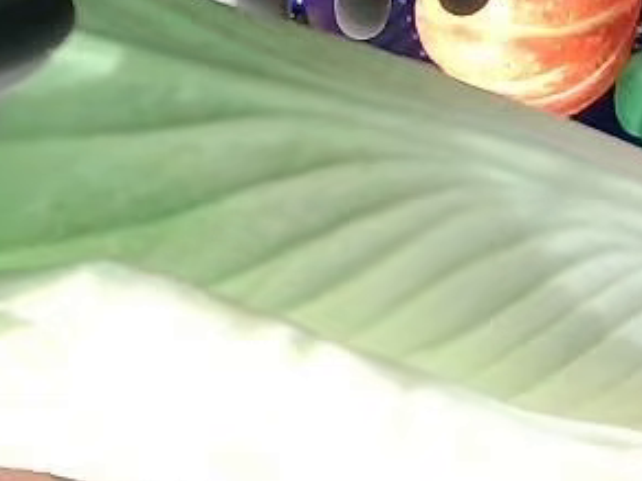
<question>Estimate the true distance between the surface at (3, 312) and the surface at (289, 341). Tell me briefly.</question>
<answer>It comes to 4.0 centimeters.</answer>
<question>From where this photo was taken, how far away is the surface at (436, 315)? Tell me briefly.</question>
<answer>Roughly 10.9 centimeters.</answer>
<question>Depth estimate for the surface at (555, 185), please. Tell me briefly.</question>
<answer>The depth is 10.7 centimeters.</answer>
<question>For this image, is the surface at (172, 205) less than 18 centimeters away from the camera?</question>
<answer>Yes.</answer>
